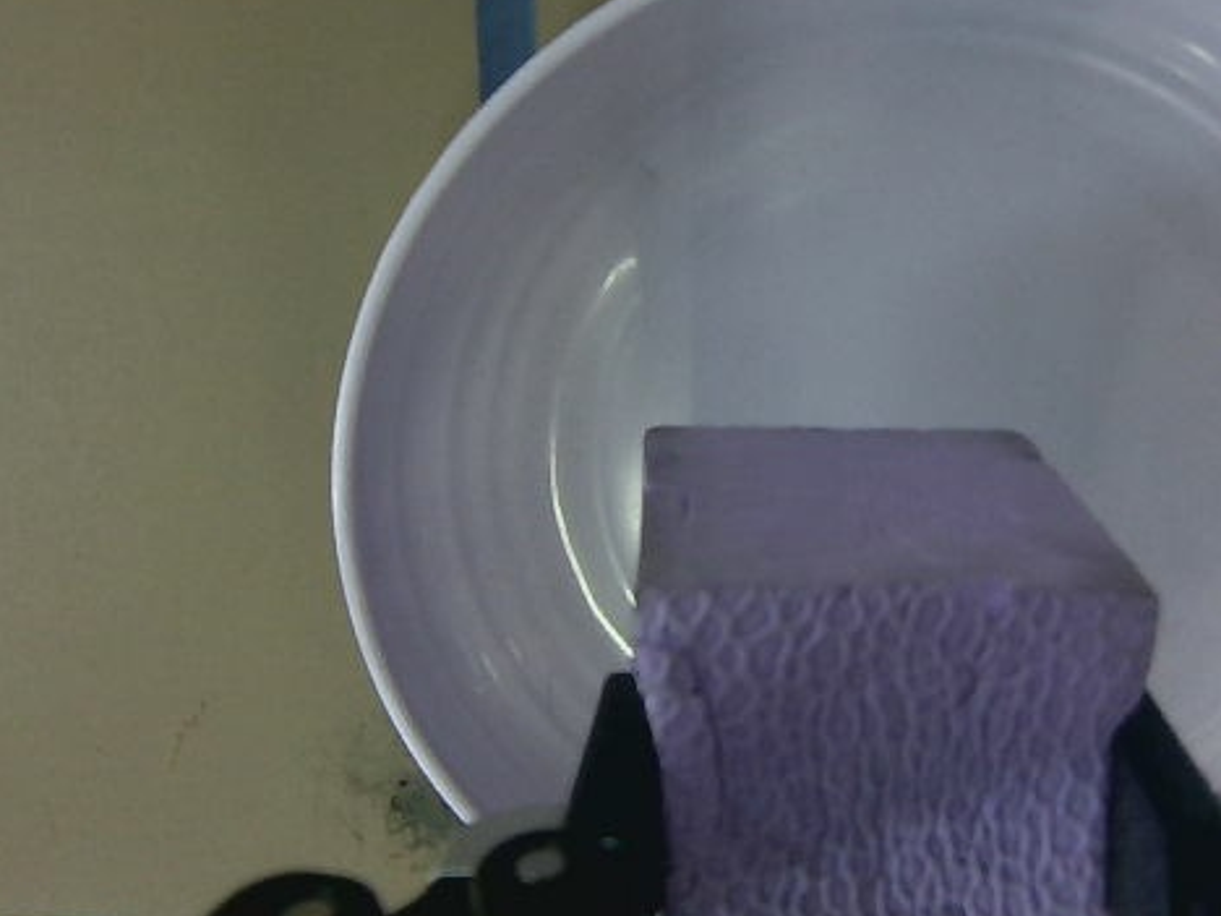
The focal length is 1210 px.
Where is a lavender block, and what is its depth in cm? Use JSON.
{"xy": [896, 635], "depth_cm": 12.5}
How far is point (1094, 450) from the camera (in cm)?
22.0
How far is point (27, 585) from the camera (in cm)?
23.1
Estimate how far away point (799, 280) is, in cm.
21.1
